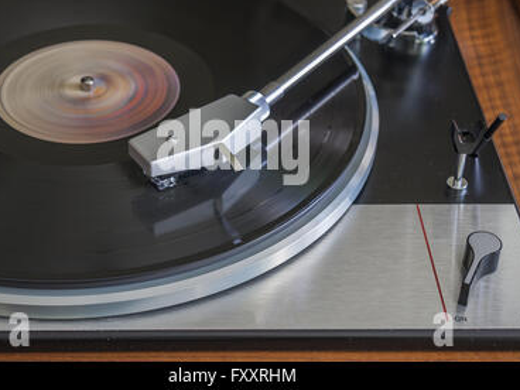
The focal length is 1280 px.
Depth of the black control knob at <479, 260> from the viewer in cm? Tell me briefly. 58.9 cm or so.
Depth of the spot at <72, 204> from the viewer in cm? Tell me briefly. 61.2 cm or so.
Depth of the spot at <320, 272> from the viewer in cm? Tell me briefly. 60.5 cm or so.
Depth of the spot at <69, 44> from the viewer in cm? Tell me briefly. 74.1 cm or so.
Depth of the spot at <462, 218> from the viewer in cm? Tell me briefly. 63.3 cm or so.
